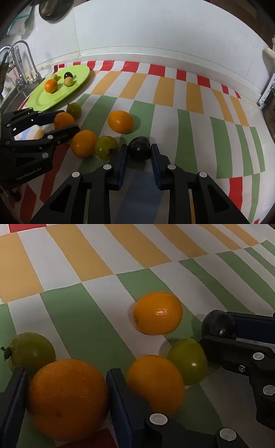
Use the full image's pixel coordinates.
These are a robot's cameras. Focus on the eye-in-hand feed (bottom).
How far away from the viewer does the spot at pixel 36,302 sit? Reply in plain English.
The image puts the spot at pixel 36,302 at a depth of 168 millimetres.
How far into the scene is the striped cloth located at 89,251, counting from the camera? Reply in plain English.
In camera coordinates, the striped cloth located at 89,251 has a depth of 222 millimetres.
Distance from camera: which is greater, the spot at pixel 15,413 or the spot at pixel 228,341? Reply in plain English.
Seen from the camera, of the spot at pixel 15,413 and the spot at pixel 228,341 the further one is the spot at pixel 228,341.
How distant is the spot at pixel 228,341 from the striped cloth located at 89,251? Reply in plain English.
The straight-line distance between the striped cloth located at 89,251 and the spot at pixel 228,341 is 155 millimetres.
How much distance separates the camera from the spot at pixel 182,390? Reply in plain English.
Relative to the camera, the spot at pixel 182,390 sits at a depth of 130 millimetres.
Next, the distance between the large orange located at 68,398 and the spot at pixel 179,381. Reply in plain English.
Measured point to point, the large orange located at 68,398 and the spot at pixel 179,381 are 62 millimetres apart.
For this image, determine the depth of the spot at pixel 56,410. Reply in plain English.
As far as I can tell, the spot at pixel 56,410 is 91 millimetres from the camera.
